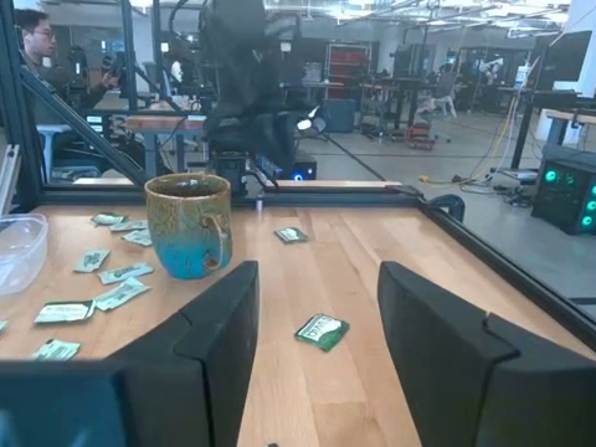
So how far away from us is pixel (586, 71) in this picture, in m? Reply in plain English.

Estimated at 3.25 m.

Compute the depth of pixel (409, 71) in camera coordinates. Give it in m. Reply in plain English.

It's about 4.85 m away.

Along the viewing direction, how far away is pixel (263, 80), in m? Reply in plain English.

Approximately 0.54 m.

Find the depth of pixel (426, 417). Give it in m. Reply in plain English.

That's 0.08 m.

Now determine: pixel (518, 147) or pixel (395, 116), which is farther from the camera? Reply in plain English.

Pixel (395, 116).

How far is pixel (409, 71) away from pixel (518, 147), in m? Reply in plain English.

approx 1.53 m

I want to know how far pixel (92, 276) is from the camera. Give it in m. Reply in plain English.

Roughly 0.48 m.

